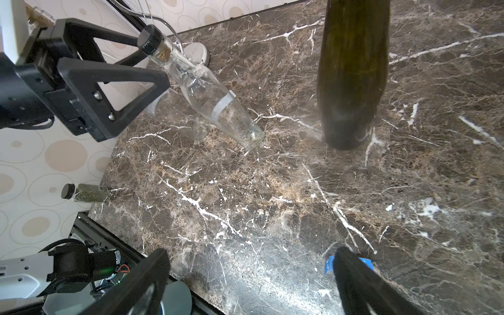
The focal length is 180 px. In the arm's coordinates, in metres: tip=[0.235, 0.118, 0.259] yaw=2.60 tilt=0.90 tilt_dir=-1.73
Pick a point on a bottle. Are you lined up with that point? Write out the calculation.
Bottle: pixel (212, 101)
Going straight down, the gripper lands at: (313, 235)
Gap right in the picture: about -0.100 m
Gap up in the picture: about 0.173 m
Picture right, in the arm's axes = (cos(yaw), sin(yaw)) = (cos(2.60), sin(2.60)) = (-0.857, 0.516)
Picture up, in the arm's axes = (-sin(yaw), cos(yaw)) = (-0.516, -0.857)
Move = gap right * picture right + gap up * picture up = -0.100 * (-0.857, 0.516) + 0.173 * (-0.516, -0.857) = (-0.004, -0.200) m
New position = tip + move = (0.235, 0.118) + (-0.004, -0.200) = (0.231, -0.082) m
Distance to move = sqrt((-0.004)^2 + (-0.200)^2) = 0.200 m
Lined up (within 0.02 m)? 0.200 >= 0.02, so no
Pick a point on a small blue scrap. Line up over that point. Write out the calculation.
Small blue scrap: pixel (328, 268)
Going straight down, the gripper lands at: (313, 235)
Gap right in the picture: about 0.017 m
Gap up in the picture: about -0.046 m
Picture right, in the arm's axes = (cos(yaw), sin(yaw)) = (cos(2.60), sin(2.60)) = (-0.857, 0.516)
Picture up, in the arm's axes = (-sin(yaw), cos(yaw)) = (-0.516, -0.857)
Move = gap right * picture right + gap up * picture up = 0.017 * (-0.857, 0.516) + (-0.046) * (-0.516, -0.857) = (0.009, 0.048) m
New position = tip + move = (0.235, 0.118) + (0.009, 0.048) = (0.244, 0.166) m
Distance to move = sqrt(0.009^2 + 0.048^2) = 0.049 m
Lined up already (within 0.02 m)? 0.049 >= 0.02, so no
